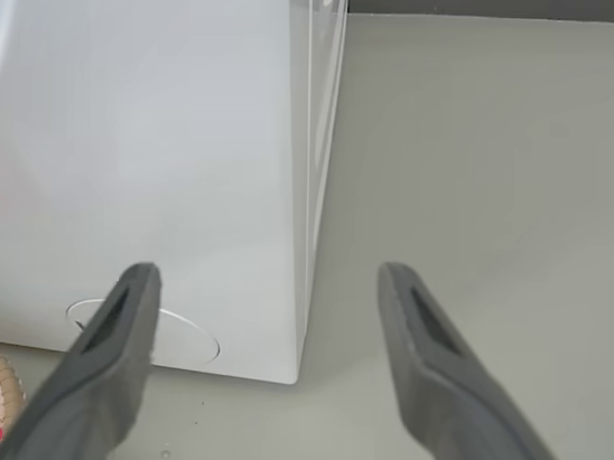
Which has the larger depth value, the spot at pixel (234, 3) or the spot at pixel (5, 458)?
the spot at pixel (234, 3)
Depth estimate for the spot at pixel (6, 288), please. Roughly is fine. Don't use digits.
thirty-seven centimetres
Estimate, in the real 3D scene, the distance from the spot at pixel (281, 382) to the spot at pixel (446, 226). Roughly is fine. Don't use digits.
twenty-five centimetres
